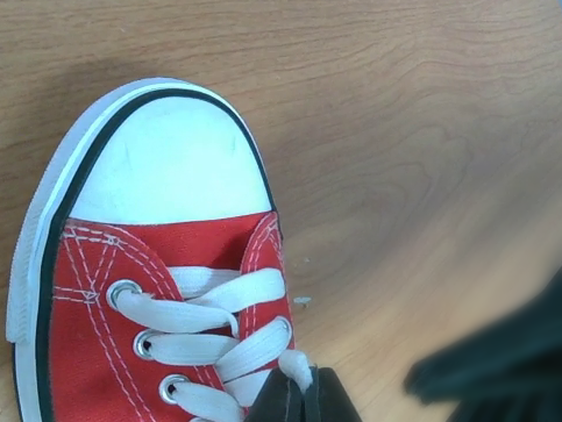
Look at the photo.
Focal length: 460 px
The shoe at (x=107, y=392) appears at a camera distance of five inches.
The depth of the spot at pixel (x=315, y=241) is nine inches.
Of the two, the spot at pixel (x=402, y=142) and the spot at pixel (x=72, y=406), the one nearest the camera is the spot at pixel (x=72, y=406).
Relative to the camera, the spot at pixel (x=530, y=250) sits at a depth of fourteen inches.
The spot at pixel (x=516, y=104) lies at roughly fifteen inches from the camera.
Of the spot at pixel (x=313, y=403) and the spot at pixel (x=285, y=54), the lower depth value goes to the spot at pixel (x=313, y=403).
